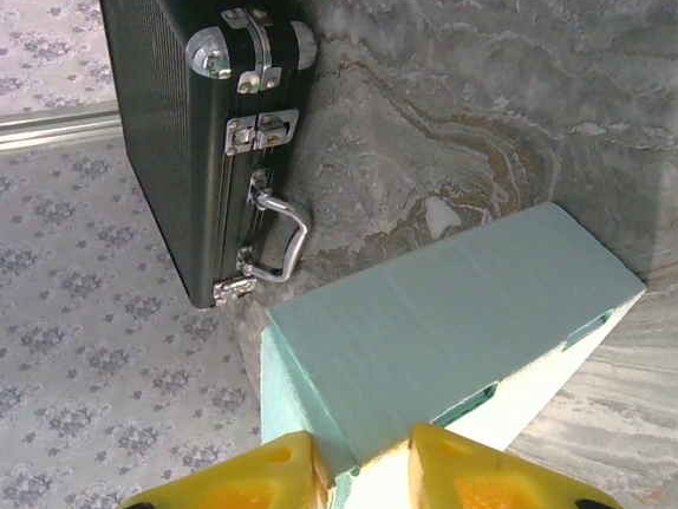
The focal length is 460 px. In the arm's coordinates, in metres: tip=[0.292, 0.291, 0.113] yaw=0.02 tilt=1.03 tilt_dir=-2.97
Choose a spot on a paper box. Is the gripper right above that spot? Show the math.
Paper box: at (442, 313)
Where the gripper would land: (478, 392)
Error right in the picture ≈ -0.015 m
Error up in the picture ≈ 0.013 m
Picture right, in the arm's axes = (cos(yaw), sin(yaw)) = (cos(0.02), sin(0.02)) = (1.000, 0.020)
Picture up, in the arm's axes = (-sin(yaw), cos(yaw)) = (-0.020, 1.000)
Move = error right · picture right + error up · picture up = -0.015 · (1.000, 0.020) + 0.013 · (-0.020, 1.000) = (-0.015, 0.013) m
Target = tip + move = (0.292, 0.291) + (-0.015, 0.013) = (0.277, 0.304) m
Length of the move = √((-0.015)² + 0.013²) = 0.01985 m
Lined up (within 0.02 m)? 0.01985 < 0.02, so yes
